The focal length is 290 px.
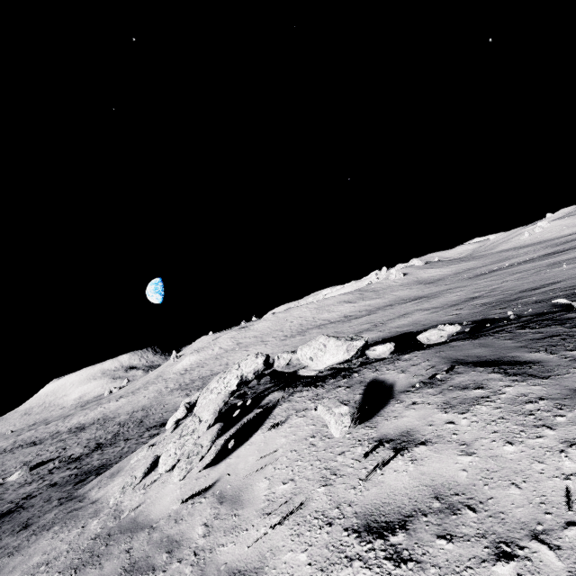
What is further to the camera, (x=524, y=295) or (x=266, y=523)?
(x=524, y=295)

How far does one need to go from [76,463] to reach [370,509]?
28287 millimetres

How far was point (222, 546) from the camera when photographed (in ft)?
9.95

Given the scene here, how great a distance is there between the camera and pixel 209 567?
2.85 m

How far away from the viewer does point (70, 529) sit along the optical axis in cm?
504

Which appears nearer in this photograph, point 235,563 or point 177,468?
point 235,563

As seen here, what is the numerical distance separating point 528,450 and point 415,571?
4.53 ft

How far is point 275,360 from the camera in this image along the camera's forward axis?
6703 mm

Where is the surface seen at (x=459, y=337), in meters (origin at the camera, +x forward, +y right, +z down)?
(7.94, 4.73, 1.38)

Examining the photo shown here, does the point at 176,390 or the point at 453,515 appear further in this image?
the point at 176,390

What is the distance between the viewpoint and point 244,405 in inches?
289

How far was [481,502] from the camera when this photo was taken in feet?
7.26

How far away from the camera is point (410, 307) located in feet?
150

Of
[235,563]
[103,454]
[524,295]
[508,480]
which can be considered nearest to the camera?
[508,480]

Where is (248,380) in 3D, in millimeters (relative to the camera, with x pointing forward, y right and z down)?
(6527, -887, 2091)

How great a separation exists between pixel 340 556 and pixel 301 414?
296 cm

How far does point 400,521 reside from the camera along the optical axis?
2.37 meters

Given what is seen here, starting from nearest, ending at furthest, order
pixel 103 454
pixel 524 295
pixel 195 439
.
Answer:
pixel 195 439 → pixel 103 454 → pixel 524 295

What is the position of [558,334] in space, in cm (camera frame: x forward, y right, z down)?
(463, 435, 74)

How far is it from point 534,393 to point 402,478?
169 centimetres

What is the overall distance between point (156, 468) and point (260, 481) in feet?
11.4

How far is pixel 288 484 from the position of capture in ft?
11.5

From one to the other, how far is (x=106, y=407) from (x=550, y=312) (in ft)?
258
